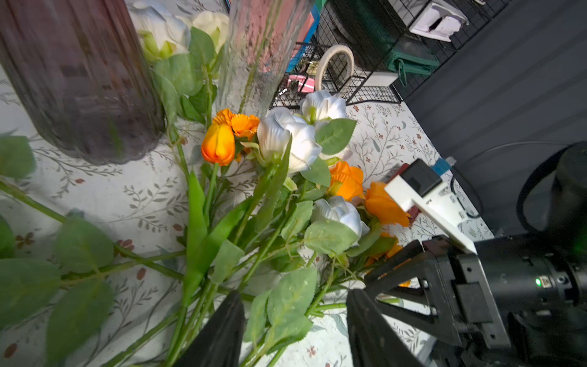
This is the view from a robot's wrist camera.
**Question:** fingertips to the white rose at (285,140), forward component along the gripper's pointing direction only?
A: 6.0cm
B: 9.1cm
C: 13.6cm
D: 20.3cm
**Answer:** C

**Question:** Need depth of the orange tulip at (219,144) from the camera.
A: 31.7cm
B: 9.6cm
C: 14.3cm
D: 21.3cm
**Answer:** D

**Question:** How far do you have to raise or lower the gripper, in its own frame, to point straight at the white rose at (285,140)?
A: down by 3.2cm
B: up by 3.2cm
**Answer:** B

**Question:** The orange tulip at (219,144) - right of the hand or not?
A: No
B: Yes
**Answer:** A

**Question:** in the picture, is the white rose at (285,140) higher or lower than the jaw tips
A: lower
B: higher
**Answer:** B

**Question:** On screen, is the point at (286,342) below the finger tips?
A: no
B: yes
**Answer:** B

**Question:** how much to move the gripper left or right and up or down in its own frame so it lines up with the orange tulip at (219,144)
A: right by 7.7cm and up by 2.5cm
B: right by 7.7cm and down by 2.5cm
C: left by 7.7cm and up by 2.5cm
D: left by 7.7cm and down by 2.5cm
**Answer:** C

